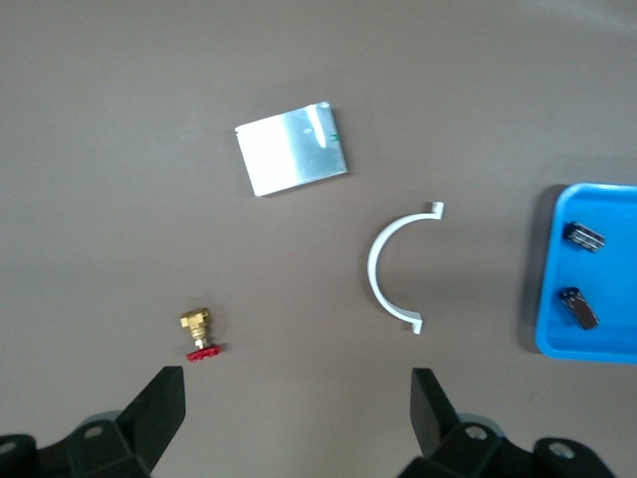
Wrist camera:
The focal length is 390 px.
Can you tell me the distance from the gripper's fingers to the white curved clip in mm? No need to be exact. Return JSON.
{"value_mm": 440}

